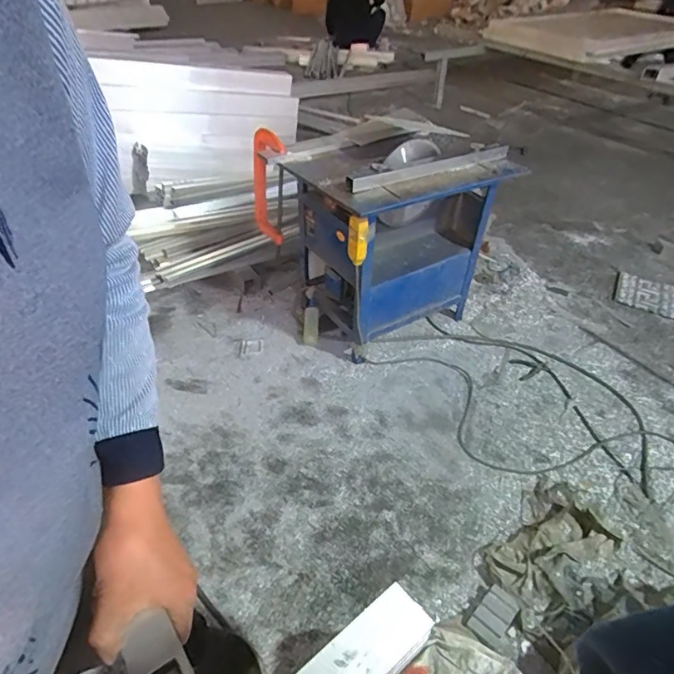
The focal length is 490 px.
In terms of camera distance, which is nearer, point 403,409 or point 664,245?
point 403,409

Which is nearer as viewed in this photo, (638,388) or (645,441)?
(645,441)

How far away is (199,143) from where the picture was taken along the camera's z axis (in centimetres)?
229.4

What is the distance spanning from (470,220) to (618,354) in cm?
71.1

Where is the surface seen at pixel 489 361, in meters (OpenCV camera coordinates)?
(0.536, 0.086, 1.720)

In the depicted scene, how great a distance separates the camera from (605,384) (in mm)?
1655

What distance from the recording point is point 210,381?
1631 millimetres

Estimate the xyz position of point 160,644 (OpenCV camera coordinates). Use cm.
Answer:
(-14.2, 24.6, 39.3)

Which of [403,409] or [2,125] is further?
[403,409]

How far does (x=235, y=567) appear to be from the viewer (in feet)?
3.966

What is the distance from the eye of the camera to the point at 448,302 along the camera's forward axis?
1751mm

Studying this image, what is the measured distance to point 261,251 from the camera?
2024 mm

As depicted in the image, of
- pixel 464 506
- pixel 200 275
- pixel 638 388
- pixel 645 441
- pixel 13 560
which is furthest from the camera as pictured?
pixel 200 275

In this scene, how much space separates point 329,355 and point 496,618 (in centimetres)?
92.3

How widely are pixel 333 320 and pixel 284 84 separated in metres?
1.412

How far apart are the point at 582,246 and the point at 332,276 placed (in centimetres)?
122.6

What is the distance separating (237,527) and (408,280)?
2.978 feet

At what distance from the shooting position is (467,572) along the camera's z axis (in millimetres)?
1201

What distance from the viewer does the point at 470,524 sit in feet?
4.262

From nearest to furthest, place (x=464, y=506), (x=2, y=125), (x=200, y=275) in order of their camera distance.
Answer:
(x=2, y=125)
(x=464, y=506)
(x=200, y=275)

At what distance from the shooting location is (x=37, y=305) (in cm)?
22.5

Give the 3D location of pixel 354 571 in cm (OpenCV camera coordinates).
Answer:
(4.4, 57.5, 120.5)

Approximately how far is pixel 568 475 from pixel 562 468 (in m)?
0.023
